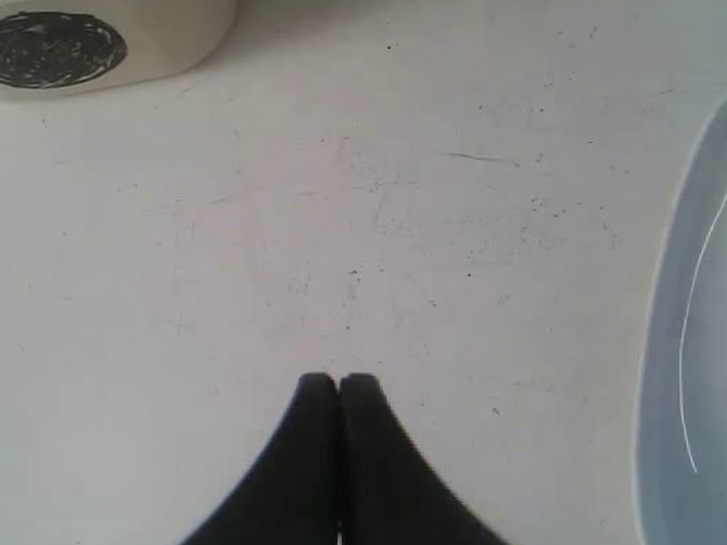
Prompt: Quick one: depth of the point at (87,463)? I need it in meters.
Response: Somewhere near 0.306 m.

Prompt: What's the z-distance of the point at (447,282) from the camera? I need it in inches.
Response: Depth: 12.7 in.

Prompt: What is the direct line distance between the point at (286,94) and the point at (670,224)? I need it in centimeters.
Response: My estimate is 19.3 cm.

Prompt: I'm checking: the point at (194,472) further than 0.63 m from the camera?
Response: no

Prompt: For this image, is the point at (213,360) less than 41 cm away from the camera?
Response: yes

